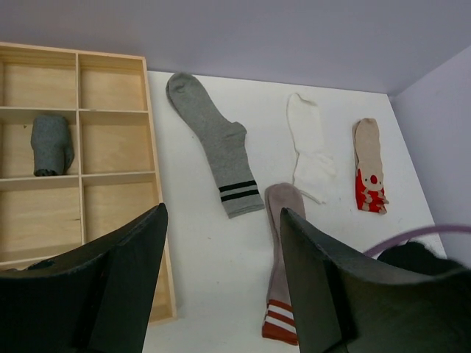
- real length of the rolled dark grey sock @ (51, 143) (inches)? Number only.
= 3.6
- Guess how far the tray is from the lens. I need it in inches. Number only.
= 18.6
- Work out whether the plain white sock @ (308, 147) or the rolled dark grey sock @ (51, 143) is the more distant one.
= plain white sock
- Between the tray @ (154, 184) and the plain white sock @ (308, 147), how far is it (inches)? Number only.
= 14.0
